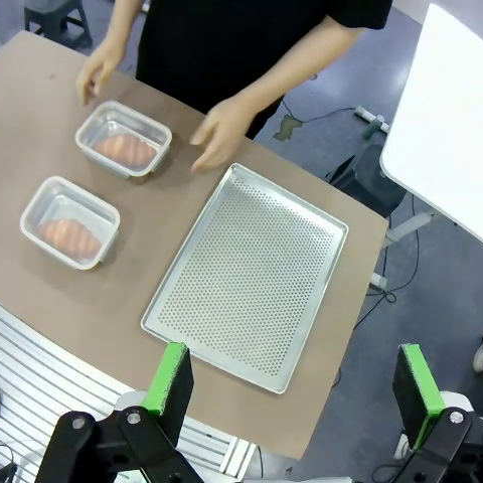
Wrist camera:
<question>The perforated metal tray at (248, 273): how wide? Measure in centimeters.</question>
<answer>30.8 cm</answer>
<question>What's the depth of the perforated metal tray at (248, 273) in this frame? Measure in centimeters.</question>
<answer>73.6 cm</answer>
